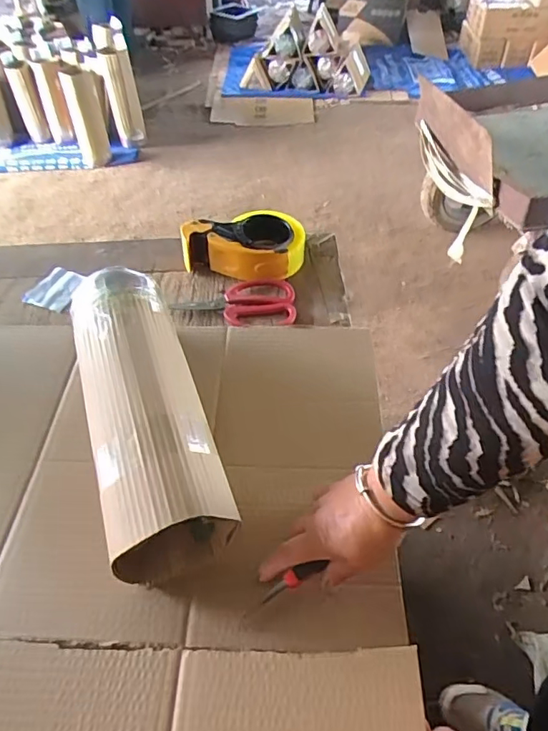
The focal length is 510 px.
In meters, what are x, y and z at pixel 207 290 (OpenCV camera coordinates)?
(-0.097, -0.108, 0.745)

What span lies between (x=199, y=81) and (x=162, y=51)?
234 mm

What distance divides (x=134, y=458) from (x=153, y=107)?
2304 millimetres

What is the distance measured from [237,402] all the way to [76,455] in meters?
0.192

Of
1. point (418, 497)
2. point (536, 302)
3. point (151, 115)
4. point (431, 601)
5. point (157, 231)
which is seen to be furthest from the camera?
point (151, 115)

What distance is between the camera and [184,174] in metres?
2.060

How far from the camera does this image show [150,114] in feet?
7.527

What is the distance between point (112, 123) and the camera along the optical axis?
77.16 inches

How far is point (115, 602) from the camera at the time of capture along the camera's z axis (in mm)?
467

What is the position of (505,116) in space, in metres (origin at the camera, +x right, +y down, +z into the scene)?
(0.757, -0.813, 1.683)

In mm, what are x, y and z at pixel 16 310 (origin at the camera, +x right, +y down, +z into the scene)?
(-364, -77, 725)

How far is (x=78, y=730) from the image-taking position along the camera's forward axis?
0.406 metres

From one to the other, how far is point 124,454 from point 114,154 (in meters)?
1.903

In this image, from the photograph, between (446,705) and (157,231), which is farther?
(157,231)

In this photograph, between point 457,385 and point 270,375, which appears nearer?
point 457,385

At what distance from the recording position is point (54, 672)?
0.432 m

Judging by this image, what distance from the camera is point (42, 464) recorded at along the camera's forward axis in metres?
0.561

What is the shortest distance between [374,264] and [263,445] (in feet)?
4.521

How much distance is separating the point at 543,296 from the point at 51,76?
2.028m

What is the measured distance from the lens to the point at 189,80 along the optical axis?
2.502 meters

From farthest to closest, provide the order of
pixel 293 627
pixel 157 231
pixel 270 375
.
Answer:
pixel 157 231
pixel 270 375
pixel 293 627

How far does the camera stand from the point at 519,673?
95.7 cm

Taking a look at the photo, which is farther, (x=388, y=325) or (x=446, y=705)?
(x=388, y=325)
